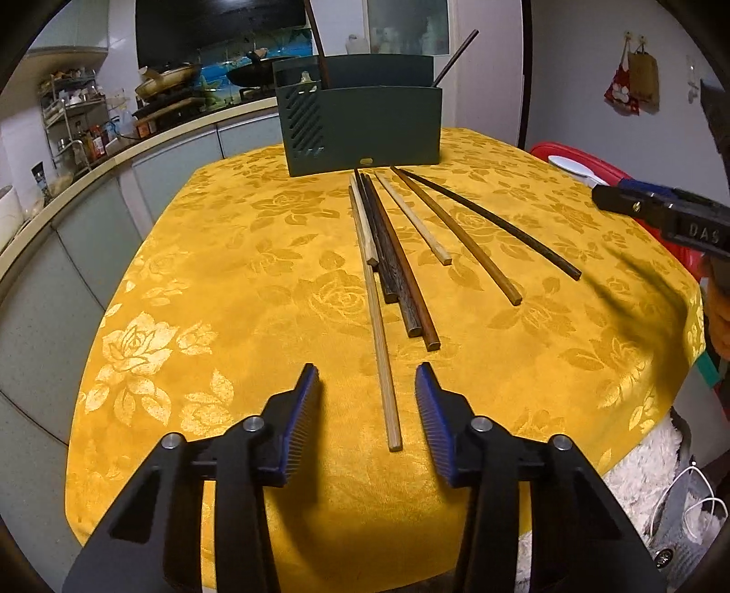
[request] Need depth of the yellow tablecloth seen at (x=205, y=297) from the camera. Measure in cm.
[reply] 18.1cm
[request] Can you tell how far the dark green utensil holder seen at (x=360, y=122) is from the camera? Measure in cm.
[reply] 30.1cm
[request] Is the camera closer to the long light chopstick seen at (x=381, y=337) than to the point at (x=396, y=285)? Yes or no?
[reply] yes
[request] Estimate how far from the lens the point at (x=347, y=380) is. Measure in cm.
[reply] 13.1cm
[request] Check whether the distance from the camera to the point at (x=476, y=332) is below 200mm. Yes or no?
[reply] yes
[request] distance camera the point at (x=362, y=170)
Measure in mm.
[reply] 340mm
